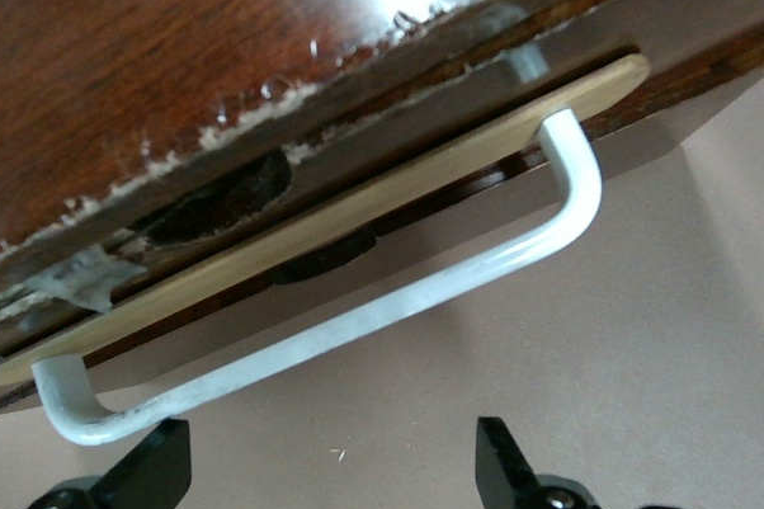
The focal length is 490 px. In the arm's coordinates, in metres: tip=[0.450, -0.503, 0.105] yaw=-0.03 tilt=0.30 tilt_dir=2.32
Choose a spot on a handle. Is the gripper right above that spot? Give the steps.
Handle: at (76, 415)
Going straight down, the gripper lands at: (389, 391)
Offset right in the picture ≈ -0.059 m
Offset up in the picture ≈ 0.016 m, ignoring height (the point only appears below the landing spot because of the viewpoint)
Picture right, in the arm's axes = (cos(yaw), sin(yaw)) = (cos(-0.03), sin(-0.03)) = (1.000, -0.030)
Picture up, in the arm's axes = (-sin(yaw), cos(yaw)) = (0.030, 1.000)
Move = offset right × picture right + offset up × picture up = -0.059 × (1.000, -0.030) + 0.016 × (0.030, 1.000) = (-0.059, 0.018) m
Target = tip + move = (0.450, -0.503) + (-0.059, 0.018) = (0.391, -0.485) m
Length of the move = √((-0.059)² + 0.018²) = 0.062 m
Lined up (within 0.02 m)? 0.062 ≥ 0.02, so no
